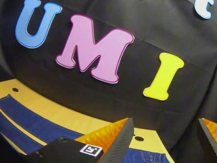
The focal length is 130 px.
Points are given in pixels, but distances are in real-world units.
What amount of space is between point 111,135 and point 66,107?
2.254 ft

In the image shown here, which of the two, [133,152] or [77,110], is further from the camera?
[77,110]

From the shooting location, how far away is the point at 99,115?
2.439 ft

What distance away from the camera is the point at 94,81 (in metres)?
0.688

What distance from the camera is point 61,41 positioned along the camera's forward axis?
654mm

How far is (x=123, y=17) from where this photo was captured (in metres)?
0.584

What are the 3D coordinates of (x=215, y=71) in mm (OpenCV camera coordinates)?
(680, -51, 627)

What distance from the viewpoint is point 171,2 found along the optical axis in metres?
0.543

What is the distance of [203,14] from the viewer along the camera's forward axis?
522 millimetres

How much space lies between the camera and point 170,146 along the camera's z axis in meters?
0.823

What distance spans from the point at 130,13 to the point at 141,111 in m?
0.619

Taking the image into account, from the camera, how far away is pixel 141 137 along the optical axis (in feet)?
2.128

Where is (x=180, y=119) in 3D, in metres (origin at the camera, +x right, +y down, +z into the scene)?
(0.448, 0.314, 0.750)

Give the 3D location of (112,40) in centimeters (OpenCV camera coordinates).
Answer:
(0.9, -22.5, 61.7)

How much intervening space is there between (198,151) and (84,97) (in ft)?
2.612

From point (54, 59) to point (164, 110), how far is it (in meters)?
0.717

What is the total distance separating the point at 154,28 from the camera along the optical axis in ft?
1.929

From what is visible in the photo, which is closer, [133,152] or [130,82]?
[133,152]

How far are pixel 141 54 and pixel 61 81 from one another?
0.473 m

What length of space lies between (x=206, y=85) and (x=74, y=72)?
809 millimetres
